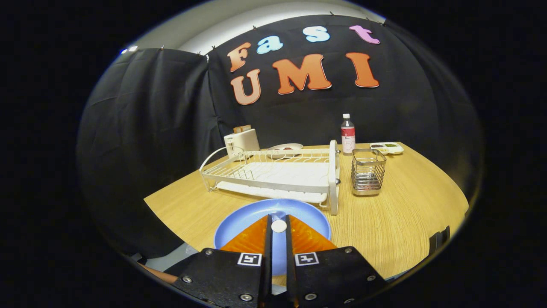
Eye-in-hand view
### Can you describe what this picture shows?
A gripper reaches over a wooden table with a plate, a dish rack, a metal mesh basket and a bottle, in front of a dark curtain with letters reading "Fast UMI".

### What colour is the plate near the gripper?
The plate is blue.

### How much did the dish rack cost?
Can't tell from the photo.

### Am I right that the spot seen at (x=241, y=141) is closer to the camera than the spot seen at (x=386, y=148), or not? Return a boolean.
false

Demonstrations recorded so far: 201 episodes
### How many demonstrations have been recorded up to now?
So far, 201 episodes have been recorded.

